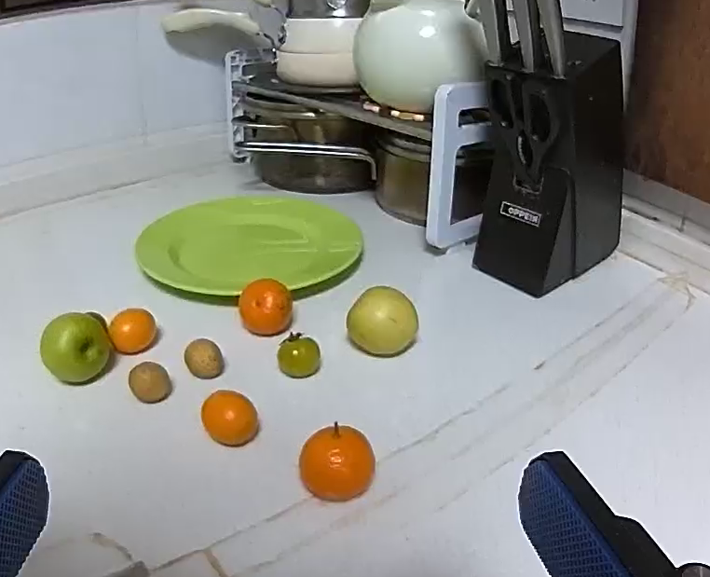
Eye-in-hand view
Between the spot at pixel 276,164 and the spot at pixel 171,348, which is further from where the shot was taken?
the spot at pixel 276,164
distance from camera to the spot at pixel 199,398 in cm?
37.0 cm
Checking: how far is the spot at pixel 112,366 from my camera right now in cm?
39.2 cm
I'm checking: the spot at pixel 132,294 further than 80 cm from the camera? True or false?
false
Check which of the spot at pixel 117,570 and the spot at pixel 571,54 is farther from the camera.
the spot at pixel 571,54
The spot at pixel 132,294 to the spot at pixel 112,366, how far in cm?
11.1 cm
